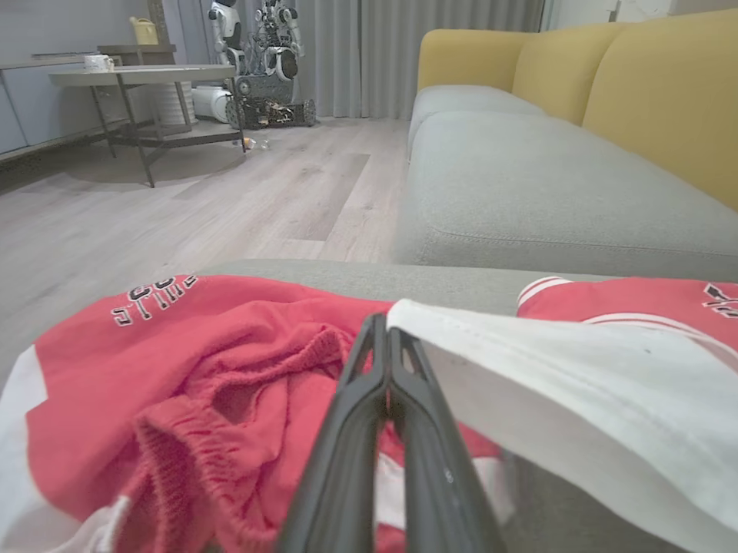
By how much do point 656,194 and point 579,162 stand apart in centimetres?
16.9

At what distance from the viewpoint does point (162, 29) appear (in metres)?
2.650

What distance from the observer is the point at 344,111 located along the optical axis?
345.3 cm

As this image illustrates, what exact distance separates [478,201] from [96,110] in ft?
7.556

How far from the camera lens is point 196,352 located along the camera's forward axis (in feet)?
0.614

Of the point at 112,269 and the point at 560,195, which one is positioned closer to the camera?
the point at 560,195

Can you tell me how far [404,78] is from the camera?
10.740 feet

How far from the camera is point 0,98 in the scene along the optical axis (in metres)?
1.561

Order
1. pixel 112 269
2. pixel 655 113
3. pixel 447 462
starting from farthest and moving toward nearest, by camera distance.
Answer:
pixel 112 269 > pixel 655 113 > pixel 447 462

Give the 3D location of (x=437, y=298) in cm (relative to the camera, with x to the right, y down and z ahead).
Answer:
(5.5, 1.8, 30.2)

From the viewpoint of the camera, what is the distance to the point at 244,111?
2.895m

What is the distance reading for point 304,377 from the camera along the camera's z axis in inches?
7.79

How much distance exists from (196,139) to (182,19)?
5.997 feet

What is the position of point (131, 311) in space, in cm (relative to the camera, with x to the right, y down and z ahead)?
(-16.1, 2.4, 25.8)

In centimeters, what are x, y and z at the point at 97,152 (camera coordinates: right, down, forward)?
(-159.6, -73.0, 225.8)

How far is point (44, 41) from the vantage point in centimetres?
206.2

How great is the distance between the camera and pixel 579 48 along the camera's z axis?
4.631 ft

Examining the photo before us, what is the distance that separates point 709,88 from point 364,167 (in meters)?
1.499

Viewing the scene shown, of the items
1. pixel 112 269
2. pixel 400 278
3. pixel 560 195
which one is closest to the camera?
pixel 400 278

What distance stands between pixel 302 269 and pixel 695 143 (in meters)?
0.894

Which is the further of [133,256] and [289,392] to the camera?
[133,256]

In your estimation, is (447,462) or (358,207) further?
(358,207)

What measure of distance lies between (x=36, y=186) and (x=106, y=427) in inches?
85.10
